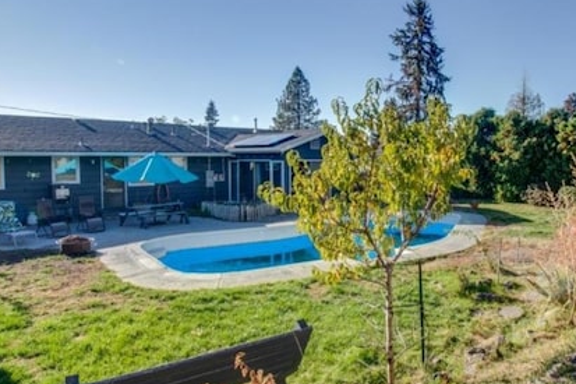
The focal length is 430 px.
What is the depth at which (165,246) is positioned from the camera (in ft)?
41.0

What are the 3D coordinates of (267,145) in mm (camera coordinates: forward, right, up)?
(19410, -834, 2082)

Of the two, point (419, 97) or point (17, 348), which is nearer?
point (17, 348)

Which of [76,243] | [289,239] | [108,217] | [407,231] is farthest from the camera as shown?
[108,217]

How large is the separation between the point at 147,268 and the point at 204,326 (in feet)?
11.9

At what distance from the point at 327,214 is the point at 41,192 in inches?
596

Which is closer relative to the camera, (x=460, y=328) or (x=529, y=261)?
(x=460, y=328)

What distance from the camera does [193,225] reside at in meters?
15.4

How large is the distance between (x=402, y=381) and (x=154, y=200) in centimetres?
1553

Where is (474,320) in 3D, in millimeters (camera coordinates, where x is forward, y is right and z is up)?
(5738, 2659, -1819)

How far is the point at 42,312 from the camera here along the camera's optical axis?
7.05 m

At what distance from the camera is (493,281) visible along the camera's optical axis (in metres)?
7.20

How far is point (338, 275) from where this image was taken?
4.13 meters

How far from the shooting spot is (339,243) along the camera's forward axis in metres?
4.04

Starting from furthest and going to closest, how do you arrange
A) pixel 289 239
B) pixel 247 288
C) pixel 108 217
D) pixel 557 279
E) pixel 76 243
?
1. pixel 108 217
2. pixel 289 239
3. pixel 76 243
4. pixel 247 288
5. pixel 557 279

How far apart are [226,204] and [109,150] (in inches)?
192

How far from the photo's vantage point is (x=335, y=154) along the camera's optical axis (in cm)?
396

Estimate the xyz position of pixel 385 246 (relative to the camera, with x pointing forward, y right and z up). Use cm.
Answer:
(407, 97, -53)

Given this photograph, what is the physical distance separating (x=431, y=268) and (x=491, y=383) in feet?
16.4

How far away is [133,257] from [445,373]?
8.02 meters

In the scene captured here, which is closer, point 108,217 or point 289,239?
point 289,239

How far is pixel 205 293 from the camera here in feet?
24.4

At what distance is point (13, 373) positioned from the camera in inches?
200
